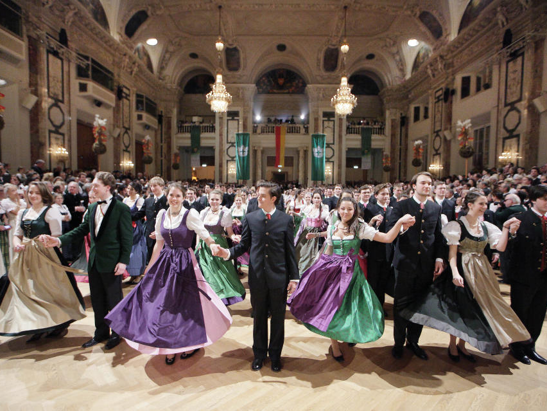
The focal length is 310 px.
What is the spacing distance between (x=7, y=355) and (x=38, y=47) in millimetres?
10046

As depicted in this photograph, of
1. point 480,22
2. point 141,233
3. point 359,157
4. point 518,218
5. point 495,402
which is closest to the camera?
point 495,402

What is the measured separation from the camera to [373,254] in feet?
12.5

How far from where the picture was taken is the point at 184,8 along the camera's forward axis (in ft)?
49.9

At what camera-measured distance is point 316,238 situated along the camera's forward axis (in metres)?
5.23

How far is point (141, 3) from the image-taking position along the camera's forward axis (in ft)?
46.5

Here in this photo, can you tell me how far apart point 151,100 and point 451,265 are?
1941cm

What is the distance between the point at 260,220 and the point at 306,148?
18487 mm

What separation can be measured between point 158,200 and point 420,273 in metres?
4.03

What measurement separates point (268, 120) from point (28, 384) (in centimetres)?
2315

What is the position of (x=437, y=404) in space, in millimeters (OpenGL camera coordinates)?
(1289, -1565, -2417)

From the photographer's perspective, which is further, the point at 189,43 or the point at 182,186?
the point at 189,43

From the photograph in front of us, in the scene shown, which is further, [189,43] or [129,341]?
[189,43]

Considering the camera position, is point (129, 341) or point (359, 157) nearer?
point (129, 341)

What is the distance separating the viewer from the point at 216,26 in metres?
17.1

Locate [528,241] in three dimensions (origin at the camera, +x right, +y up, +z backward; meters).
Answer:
(2.45, -0.35, -2.97)

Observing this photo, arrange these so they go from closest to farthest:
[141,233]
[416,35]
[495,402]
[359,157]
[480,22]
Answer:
[495,402] → [141,233] → [480,22] → [416,35] → [359,157]

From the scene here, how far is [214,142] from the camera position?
20.8 m

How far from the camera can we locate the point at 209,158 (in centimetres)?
2500

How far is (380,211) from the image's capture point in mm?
4281

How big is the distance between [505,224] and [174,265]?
305 cm

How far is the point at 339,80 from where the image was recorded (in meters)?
19.3

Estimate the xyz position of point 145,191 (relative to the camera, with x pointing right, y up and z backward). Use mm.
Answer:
(-3435, 377, -8227)
